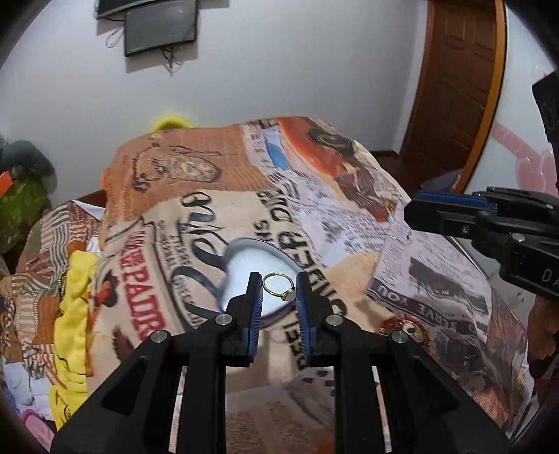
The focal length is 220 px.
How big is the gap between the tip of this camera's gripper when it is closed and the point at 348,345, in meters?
0.072

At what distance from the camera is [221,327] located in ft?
0.238

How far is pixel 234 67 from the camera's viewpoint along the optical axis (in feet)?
3.218

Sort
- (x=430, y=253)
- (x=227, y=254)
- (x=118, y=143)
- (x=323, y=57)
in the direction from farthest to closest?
(x=323, y=57)
(x=118, y=143)
(x=430, y=253)
(x=227, y=254)

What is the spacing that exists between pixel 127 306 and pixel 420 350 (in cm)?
25.7

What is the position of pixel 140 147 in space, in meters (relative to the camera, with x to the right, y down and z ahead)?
(-0.365, -0.204, 0.449)

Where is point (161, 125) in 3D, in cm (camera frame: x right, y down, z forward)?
(-68.9, -57.7, 101.5)

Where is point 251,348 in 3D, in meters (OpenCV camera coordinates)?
(-0.011, 0.045, 0.070)

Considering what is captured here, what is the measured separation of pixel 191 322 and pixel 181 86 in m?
1.240

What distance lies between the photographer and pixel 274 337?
0.666ft

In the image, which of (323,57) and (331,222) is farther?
(323,57)

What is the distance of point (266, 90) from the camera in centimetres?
116.4

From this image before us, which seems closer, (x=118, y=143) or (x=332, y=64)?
(x=118, y=143)

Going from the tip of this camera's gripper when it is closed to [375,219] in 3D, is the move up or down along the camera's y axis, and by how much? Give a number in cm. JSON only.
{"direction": "up", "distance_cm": 4.4}

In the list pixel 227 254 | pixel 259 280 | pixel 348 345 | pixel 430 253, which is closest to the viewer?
pixel 348 345

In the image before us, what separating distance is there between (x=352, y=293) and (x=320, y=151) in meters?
0.494

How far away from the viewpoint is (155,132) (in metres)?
0.540

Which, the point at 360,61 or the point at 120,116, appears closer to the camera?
the point at 120,116

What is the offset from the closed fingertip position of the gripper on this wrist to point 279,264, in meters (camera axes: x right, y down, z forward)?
(-0.001, 0.011, 0.118)

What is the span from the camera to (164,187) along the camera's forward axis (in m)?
0.380

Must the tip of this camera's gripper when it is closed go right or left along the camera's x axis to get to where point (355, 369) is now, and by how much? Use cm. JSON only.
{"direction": "right", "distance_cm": 2.3}

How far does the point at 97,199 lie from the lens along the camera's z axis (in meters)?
0.575

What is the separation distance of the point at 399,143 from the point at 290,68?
4.662 ft

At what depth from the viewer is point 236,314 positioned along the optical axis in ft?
0.277

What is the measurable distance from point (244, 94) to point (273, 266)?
124.2cm

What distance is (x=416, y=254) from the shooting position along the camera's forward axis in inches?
12.17

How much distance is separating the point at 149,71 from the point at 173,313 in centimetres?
125.2
